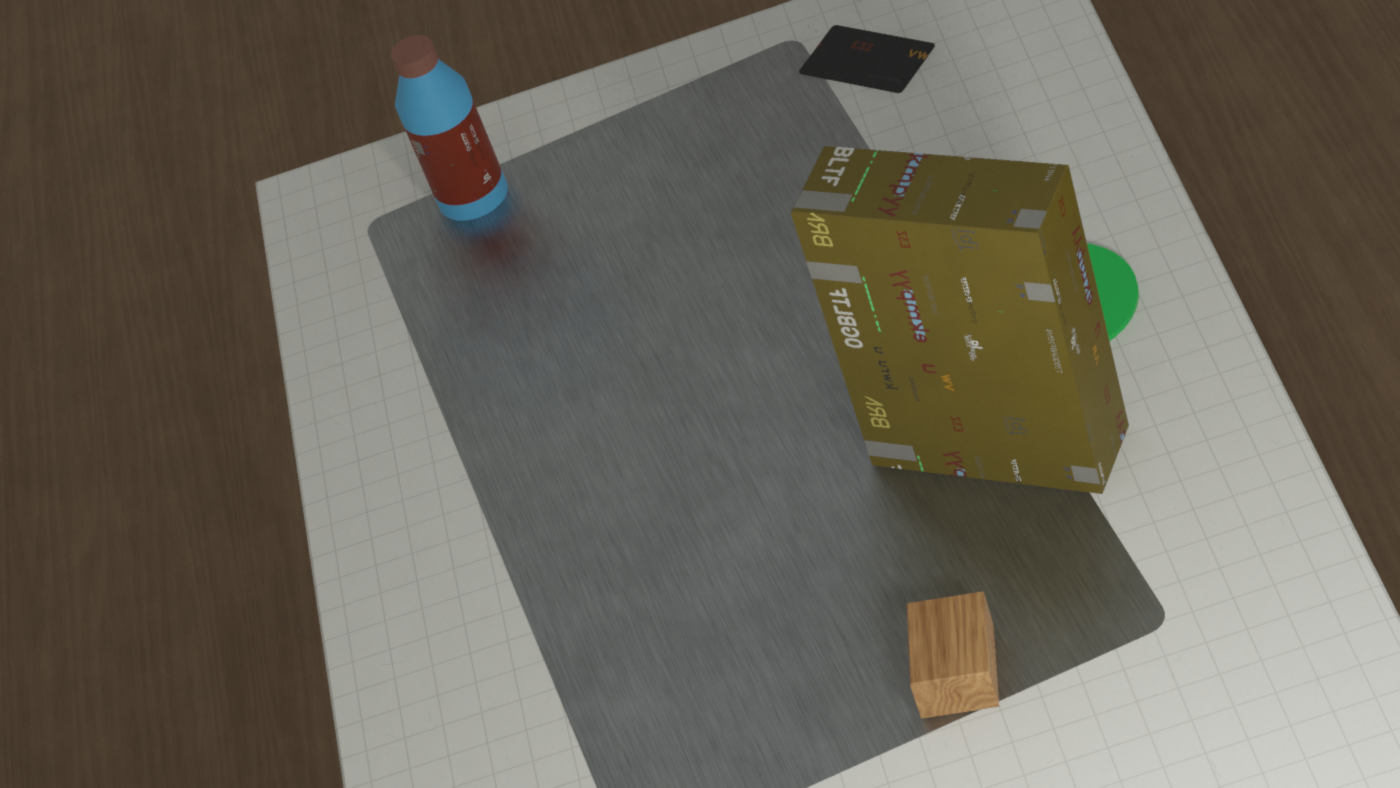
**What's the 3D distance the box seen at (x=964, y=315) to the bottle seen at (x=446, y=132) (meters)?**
0.50

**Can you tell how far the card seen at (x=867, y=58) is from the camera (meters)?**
2.17

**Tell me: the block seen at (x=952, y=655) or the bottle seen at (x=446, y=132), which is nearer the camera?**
block

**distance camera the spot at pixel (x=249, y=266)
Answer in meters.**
3.20

